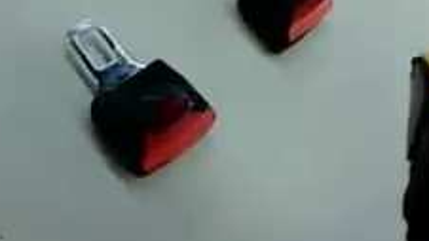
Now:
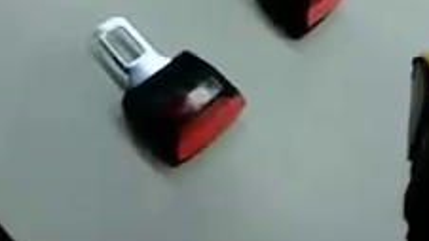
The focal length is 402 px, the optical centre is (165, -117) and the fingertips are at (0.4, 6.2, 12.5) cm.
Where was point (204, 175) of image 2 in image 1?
[171, 187]
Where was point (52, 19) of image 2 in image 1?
[29, 16]
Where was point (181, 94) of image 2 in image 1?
[151, 104]
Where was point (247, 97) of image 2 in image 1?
[218, 112]
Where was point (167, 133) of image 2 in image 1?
[135, 144]
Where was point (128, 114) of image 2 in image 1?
[96, 121]
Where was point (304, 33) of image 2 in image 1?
[285, 47]
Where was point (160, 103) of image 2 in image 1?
[129, 111]
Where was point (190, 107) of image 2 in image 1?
[160, 118]
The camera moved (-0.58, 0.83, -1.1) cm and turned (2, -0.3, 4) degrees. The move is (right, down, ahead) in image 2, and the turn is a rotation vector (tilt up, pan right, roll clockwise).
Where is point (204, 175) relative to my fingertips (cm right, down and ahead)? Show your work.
In image 1: (171, 187)
Lens distortion: too large to triangulate
Estimated depth ≈ 16.7 cm
Right of the camera ≈ 2.0 cm
Down from the camera ≈ 15.1 cm
Offset = (right, down, depth) - fingertips = (2.0, 15.1, 16.7) - (0.4, 6.2, 12.5) = (1.6, 8.9, 4.2) cm
If I closed now, would that point be between the fingertips? no
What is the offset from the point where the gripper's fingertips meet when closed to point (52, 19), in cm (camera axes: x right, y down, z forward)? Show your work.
In image 1: (29, 16)
Lens distortion: large, but it has little effect on this depth
With the camera's turn undone = (29, 16) rotated by (-2, 0.3, -4) degrees = (40, 41)
Parallax in y = 41 - 19 = 22 px
Pixels from centre = 41 - (-117) = 158 px
Depth = (focal length × move down - pixels from centre × move ahead) / parallax = (402 × 0.83 - 158 × (-1.1)) / 22 = (333.66 - (-173.8)) / 22 = 507.46 / 22 = 23.1 cm
Right of the camera ≈ -7.0 cm
Down from the camera ≈ 8.4 cm
Offset = (right, down, depth) - fingertips = (-7.0, 8.4, 23.1) - (0.4, 6.2, 12.5) = (-7.4, 2.2, 10.6) cm
If I closed now, would that point be between the fingertips? no
